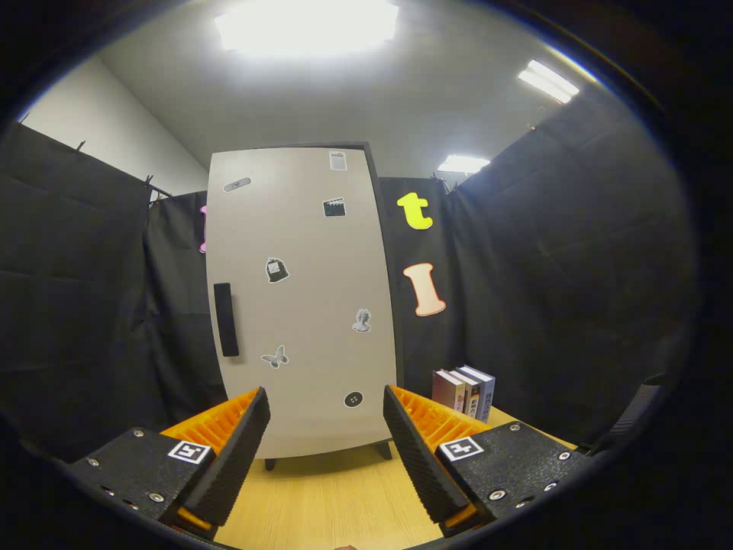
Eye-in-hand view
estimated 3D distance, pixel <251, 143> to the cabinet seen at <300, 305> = 2.727 metres.
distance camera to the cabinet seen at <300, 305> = 0.460 metres.
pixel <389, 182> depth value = 1.692 metres.
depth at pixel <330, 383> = 0.455 metres.
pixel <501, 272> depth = 1.238 metres.
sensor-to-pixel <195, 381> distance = 0.865 metres.
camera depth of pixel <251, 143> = 2.215 metres.
